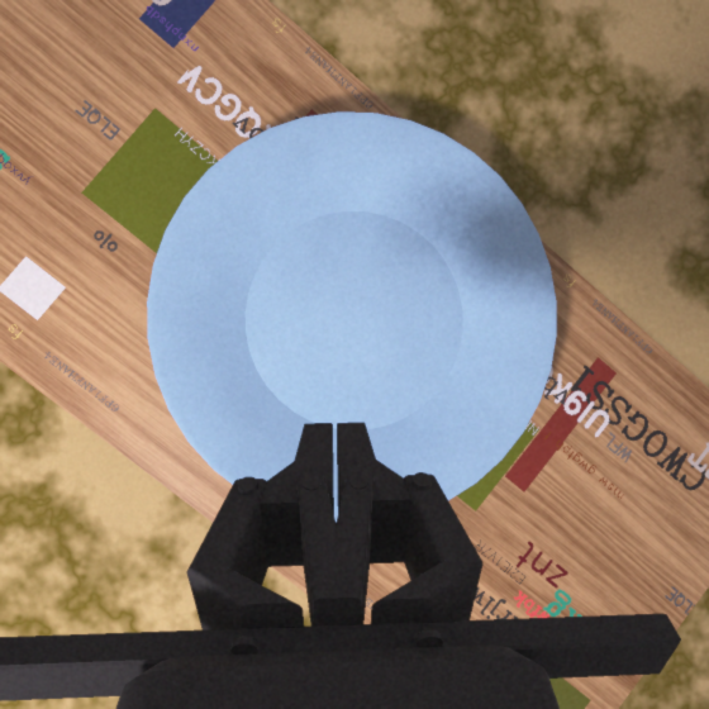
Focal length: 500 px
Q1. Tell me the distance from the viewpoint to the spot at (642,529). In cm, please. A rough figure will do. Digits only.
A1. 28

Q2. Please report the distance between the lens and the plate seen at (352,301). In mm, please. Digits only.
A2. 260

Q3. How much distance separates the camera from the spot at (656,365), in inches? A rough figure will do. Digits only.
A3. 11

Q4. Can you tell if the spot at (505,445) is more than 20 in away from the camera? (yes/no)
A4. No

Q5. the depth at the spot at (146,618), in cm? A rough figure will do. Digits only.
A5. 26

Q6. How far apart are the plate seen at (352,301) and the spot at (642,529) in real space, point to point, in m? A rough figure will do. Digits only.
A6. 0.21

